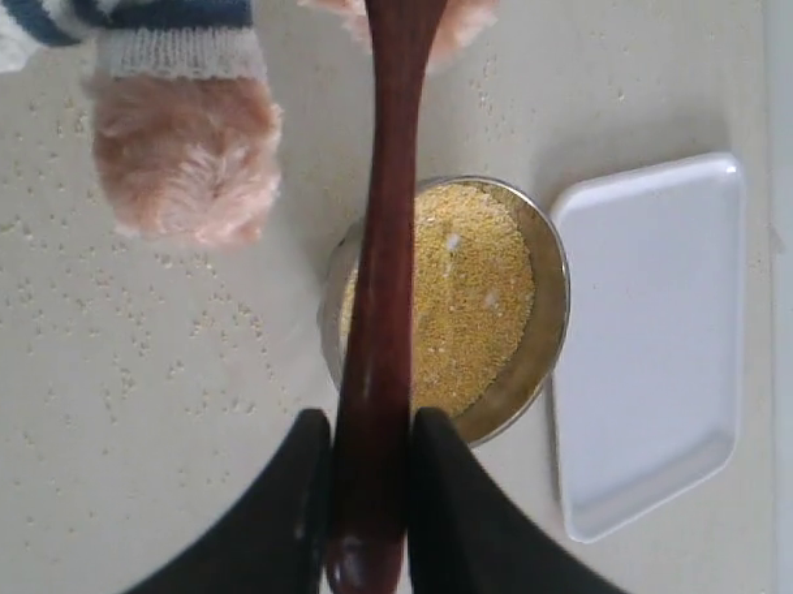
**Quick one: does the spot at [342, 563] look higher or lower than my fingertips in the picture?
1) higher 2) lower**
2

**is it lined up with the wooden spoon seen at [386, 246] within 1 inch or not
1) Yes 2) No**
2

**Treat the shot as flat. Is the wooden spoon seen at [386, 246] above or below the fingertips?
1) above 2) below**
1

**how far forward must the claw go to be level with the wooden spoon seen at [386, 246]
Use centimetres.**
0.6 centimetres.

